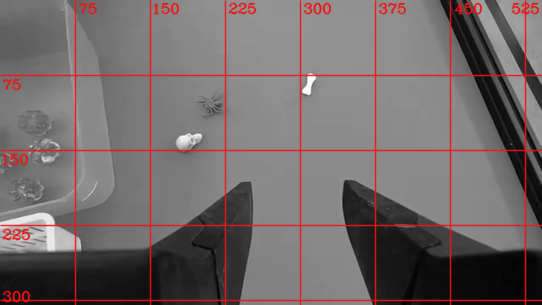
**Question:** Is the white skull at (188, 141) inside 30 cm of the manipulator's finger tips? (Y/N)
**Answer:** Y.

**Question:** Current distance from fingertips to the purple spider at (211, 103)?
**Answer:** Approx. 19.6 cm.

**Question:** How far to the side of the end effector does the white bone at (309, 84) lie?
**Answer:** Right 3.2 cm.

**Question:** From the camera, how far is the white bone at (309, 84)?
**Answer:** Approx. 29.4 cm.

